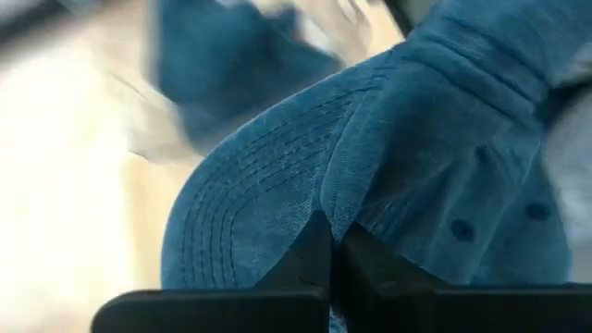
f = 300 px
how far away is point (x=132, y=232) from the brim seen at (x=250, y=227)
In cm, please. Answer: About 32.5 cm.
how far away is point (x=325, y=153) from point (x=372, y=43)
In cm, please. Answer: About 31.0 cm.
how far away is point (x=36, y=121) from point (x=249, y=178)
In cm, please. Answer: About 49.8 cm.
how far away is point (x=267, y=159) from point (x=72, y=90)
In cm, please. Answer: About 47.4 cm.
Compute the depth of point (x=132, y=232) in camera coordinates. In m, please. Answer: 0.376 m from the camera.
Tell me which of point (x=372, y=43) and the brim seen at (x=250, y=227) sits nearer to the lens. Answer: The brim seen at (x=250, y=227) is the nearer one.
